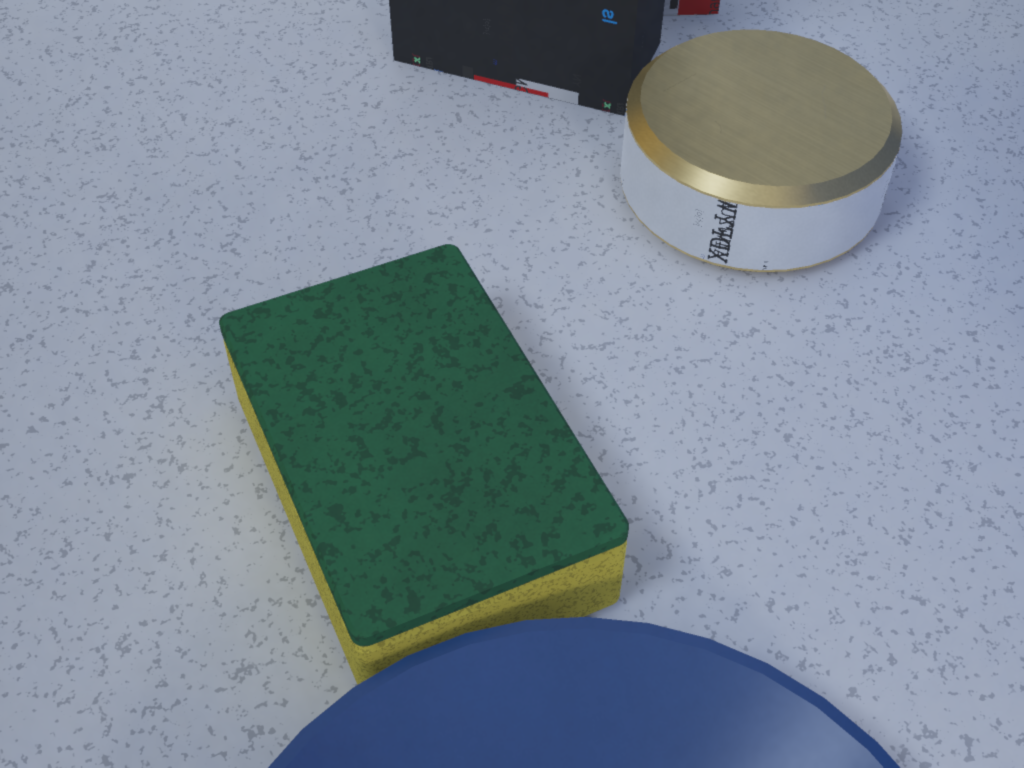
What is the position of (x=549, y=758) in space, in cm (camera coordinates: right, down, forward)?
(0.8, 8.4, 28.4)

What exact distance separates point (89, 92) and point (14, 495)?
174 mm

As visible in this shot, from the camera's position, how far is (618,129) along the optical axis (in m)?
0.438

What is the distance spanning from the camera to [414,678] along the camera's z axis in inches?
11.09

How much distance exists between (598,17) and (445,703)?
0.237 meters

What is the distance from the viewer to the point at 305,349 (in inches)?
12.88

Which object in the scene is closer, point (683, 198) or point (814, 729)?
point (814, 729)

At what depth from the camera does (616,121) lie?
441 millimetres

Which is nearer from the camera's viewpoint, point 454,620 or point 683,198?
point 454,620

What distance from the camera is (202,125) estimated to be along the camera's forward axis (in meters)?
0.438

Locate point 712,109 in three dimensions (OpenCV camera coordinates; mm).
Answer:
(61, -84, 390)

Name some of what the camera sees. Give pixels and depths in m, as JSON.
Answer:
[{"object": "sponge", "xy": [421, 459], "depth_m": 0.305}]

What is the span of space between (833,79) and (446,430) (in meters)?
0.182

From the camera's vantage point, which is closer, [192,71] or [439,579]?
[439,579]

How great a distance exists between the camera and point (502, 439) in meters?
0.309

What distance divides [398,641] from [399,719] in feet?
0.055

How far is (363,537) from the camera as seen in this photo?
29.1 cm

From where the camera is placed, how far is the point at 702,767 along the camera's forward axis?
28.1cm
